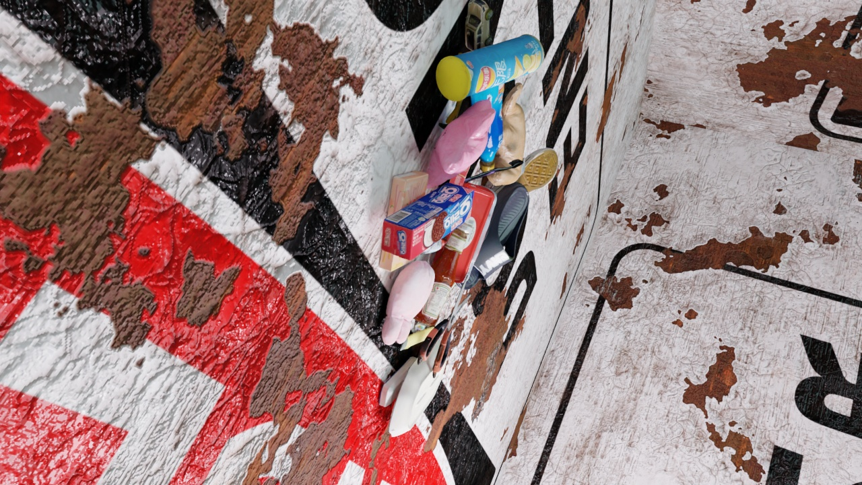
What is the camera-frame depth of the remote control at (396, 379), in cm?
122.0
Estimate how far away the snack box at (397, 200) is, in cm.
102.0
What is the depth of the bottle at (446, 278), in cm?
117.9
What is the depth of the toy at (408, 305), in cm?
109.8
